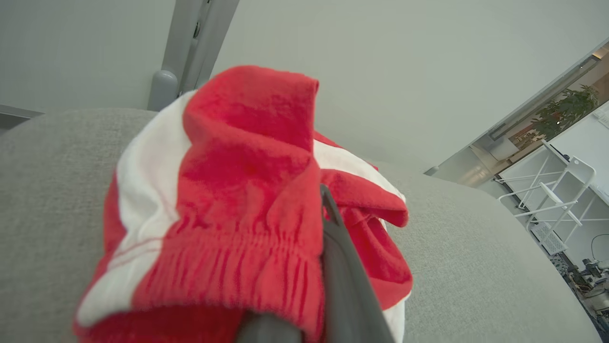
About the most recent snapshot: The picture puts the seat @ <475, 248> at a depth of 35 cm.
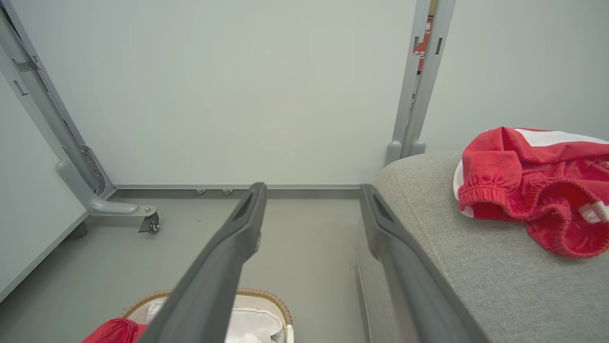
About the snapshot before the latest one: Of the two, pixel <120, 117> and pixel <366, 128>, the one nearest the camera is pixel <120, 117>.
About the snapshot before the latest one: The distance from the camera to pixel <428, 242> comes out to 28 cm.
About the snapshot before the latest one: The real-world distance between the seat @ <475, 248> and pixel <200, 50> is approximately 56 cm.
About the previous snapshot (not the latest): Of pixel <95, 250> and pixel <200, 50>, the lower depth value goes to pixel <95, 250>.
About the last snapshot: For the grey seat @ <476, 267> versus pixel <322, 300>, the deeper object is pixel <322, 300>.
